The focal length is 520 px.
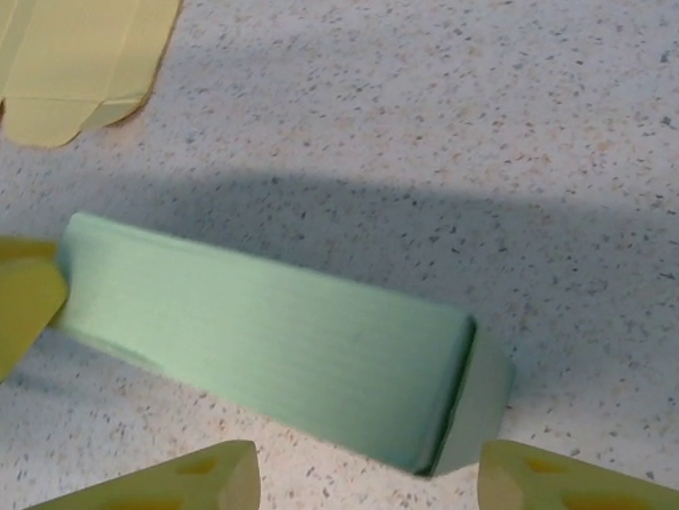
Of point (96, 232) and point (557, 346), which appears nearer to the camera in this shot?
point (96, 232)

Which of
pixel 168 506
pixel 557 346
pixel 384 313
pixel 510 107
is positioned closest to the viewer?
pixel 168 506

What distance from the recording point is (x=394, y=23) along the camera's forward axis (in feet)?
0.950

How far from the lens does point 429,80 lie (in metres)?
0.270

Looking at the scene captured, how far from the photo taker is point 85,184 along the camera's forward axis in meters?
0.349

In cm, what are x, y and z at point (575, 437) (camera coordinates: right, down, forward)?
(9.2, 7.1, 19.5)

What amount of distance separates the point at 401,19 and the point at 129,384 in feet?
0.818

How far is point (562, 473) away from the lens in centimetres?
7.4

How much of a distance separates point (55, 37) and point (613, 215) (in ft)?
1.357

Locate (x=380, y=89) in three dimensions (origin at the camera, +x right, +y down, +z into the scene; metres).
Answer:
(0.022, -0.088, 0.280)

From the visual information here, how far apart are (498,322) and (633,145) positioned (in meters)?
0.096

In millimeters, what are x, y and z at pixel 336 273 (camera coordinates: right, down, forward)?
(-1, 9, 258)

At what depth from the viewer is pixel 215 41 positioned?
1.120ft

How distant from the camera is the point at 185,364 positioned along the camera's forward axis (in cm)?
15.0

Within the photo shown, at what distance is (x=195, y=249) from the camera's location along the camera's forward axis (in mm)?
163

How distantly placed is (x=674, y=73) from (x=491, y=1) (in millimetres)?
97

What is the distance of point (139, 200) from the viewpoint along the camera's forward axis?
32.6 cm

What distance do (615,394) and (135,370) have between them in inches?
9.38

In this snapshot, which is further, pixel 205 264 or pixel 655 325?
pixel 655 325

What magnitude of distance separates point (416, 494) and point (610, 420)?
8.3 centimetres

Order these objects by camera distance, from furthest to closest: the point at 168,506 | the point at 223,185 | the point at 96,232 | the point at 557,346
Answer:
the point at 223,185 → the point at 557,346 → the point at 96,232 → the point at 168,506

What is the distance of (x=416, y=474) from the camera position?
11.9 cm

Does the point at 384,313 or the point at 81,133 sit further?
the point at 81,133
